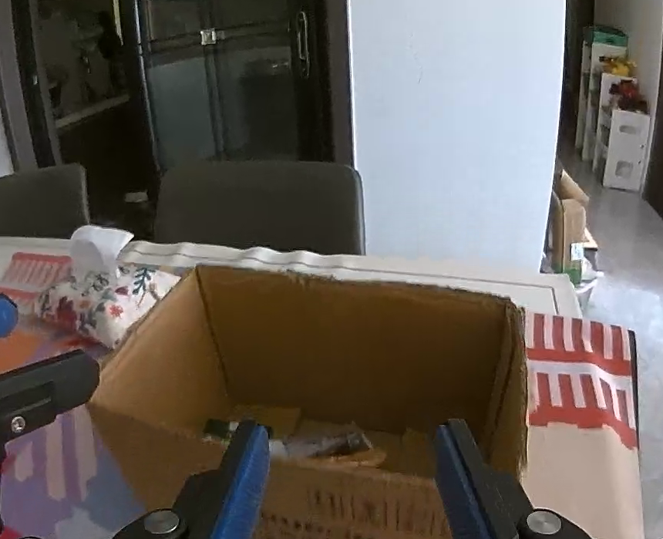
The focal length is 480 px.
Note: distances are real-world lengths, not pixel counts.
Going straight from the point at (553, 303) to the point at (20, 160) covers 2.13 m.
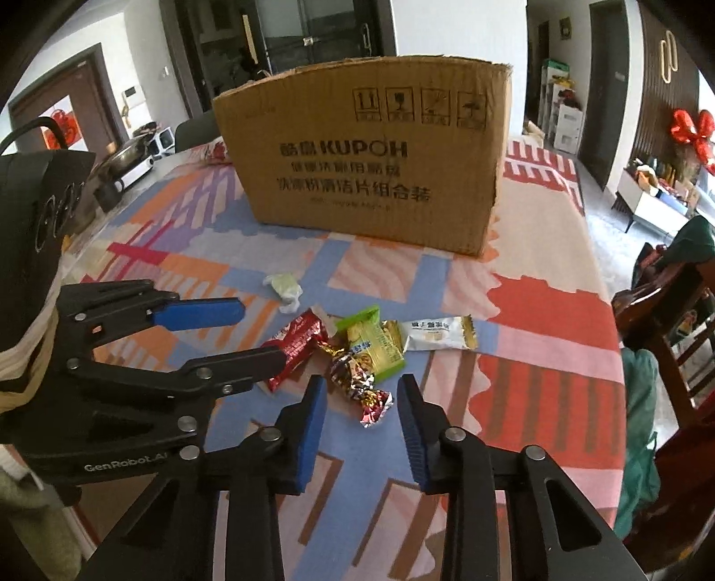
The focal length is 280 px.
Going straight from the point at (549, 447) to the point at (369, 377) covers 0.11 m.
